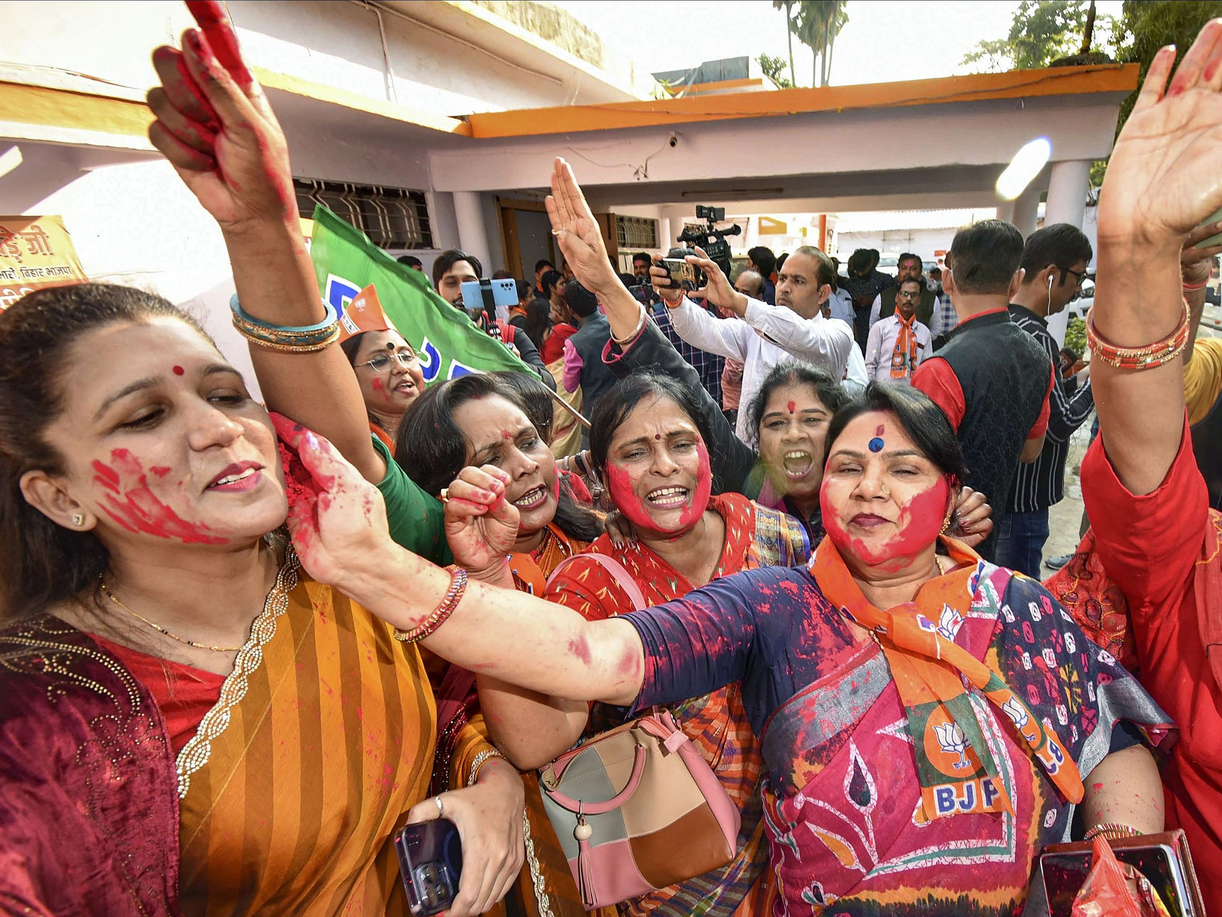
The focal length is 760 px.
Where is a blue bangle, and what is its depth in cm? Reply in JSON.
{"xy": [285, 327], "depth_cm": 49.8}
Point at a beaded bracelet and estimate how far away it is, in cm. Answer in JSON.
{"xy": [285, 333], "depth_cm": 49.7}
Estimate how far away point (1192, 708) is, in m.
0.57
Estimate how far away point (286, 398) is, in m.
0.52
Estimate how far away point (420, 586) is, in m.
0.46
